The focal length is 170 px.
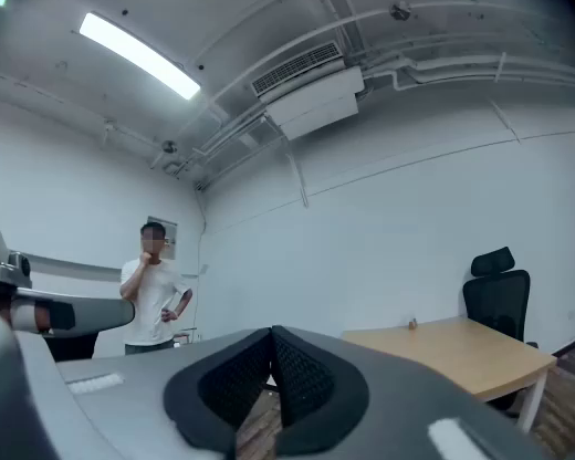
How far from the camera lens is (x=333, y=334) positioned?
130.4 cm

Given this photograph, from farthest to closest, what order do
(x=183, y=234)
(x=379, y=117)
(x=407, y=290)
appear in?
(x=183, y=234)
(x=379, y=117)
(x=407, y=290)

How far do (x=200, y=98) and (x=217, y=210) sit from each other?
1.558 m

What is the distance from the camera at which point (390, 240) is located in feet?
4.288

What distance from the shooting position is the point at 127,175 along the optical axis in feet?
5.412

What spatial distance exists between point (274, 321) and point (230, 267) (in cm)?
91.7

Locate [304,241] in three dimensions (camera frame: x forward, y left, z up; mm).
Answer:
(1685, -173, -115)

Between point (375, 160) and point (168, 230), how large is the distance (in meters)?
2.684

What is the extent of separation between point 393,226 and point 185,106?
239.8cm

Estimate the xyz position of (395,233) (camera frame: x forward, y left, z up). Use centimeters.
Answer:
(130.2, -91.0, -1.9)

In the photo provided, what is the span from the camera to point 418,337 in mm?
775

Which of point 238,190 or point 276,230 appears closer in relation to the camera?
point 276,230

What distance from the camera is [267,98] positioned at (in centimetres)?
141.6

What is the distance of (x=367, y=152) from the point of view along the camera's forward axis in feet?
5.245

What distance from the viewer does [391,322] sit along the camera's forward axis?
3.686 ft

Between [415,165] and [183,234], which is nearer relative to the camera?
[415,165]

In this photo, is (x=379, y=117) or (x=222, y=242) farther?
(x=222, y=242)

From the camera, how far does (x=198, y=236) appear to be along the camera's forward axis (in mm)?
2459

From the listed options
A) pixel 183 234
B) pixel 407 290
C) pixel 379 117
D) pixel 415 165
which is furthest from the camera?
pixel 183 234

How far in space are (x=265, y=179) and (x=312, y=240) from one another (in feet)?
3.460

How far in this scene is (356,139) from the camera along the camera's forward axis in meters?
1.688

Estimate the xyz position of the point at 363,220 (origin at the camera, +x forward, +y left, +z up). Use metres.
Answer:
(1.460, -0.681, 0.091)

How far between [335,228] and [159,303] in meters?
1.589
